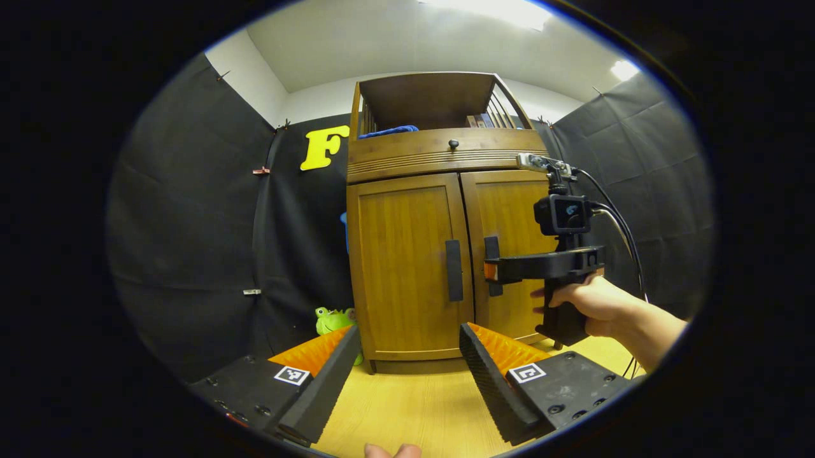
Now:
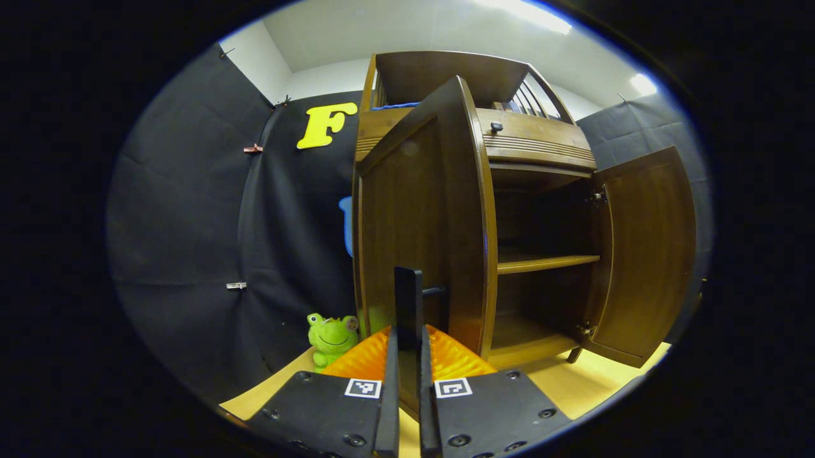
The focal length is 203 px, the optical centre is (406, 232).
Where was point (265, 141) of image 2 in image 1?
[271, 163]
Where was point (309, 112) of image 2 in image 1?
[308, 135]
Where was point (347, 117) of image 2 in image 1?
[343, 139]
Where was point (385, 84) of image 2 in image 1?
[371, 107]
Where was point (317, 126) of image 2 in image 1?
[316, 148]
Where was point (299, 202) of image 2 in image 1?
[306, 217]
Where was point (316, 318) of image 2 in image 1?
[322, 311]
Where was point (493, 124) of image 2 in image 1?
[451, 142]
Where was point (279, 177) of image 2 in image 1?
[287, 196]
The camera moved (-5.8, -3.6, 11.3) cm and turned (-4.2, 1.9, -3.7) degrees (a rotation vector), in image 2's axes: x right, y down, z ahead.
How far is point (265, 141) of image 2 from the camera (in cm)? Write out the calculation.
Match in image 1: (271, 163)
Lens distortion: too large to triangulate
Estimated depth ≈ 77.2 cm
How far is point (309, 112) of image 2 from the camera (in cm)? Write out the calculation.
Match in image 1: (308, 135)
Lens distortion: too large to triangulate
Estimated depth ≈ 82.9 cm
